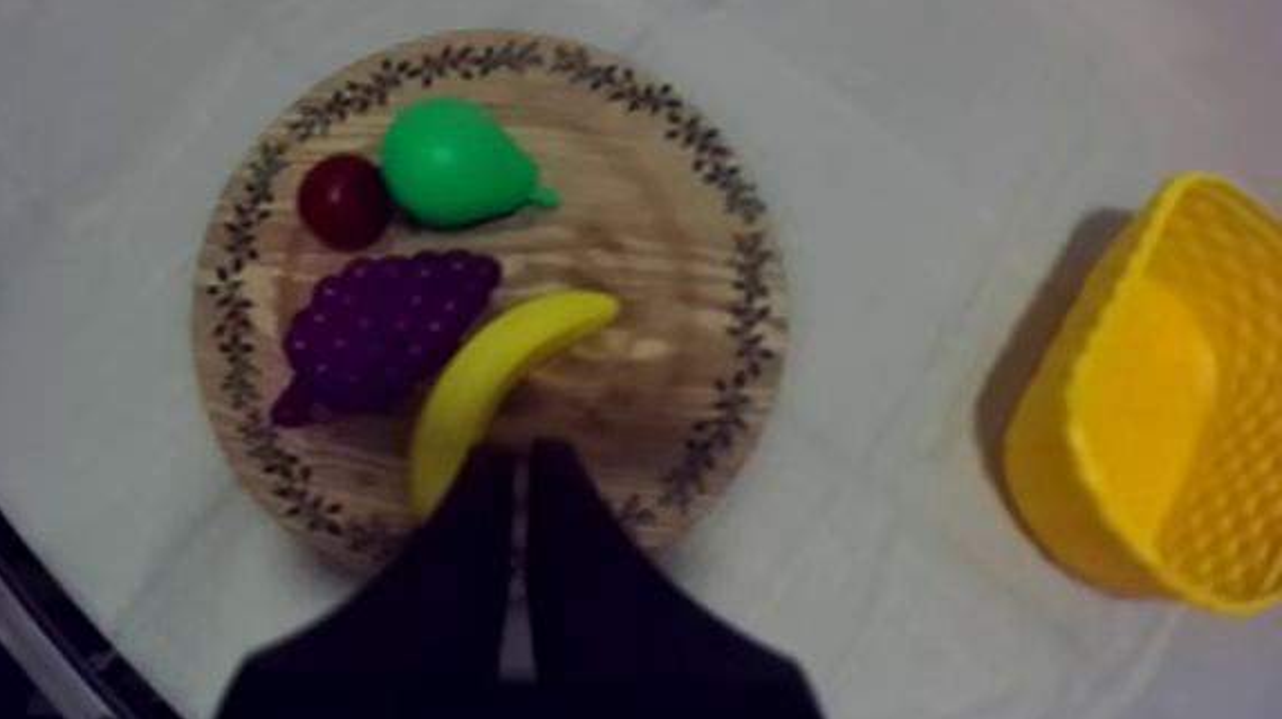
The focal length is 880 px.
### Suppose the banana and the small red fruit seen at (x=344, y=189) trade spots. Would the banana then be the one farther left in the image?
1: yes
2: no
1

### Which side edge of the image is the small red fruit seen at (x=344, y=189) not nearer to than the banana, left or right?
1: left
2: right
2

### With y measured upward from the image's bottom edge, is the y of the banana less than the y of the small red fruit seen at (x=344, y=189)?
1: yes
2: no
1

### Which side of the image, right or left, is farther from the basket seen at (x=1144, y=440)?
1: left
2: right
1

